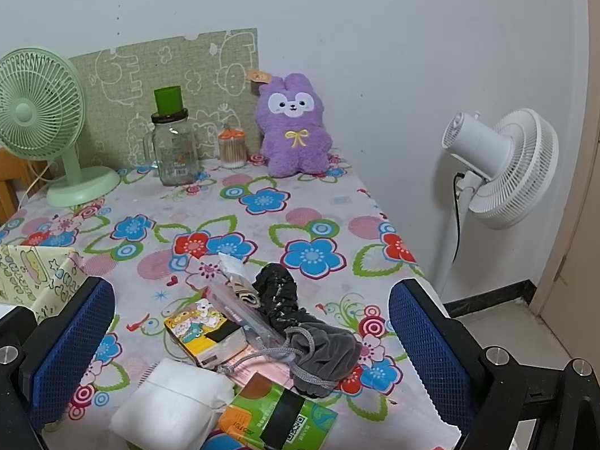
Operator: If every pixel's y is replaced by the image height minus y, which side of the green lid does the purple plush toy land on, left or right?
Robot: Right.
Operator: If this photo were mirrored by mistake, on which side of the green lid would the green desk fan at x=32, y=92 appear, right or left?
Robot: Right.
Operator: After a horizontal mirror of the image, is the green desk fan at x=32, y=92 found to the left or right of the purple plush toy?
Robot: Right.
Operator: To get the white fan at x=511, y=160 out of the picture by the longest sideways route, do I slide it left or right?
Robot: Left.
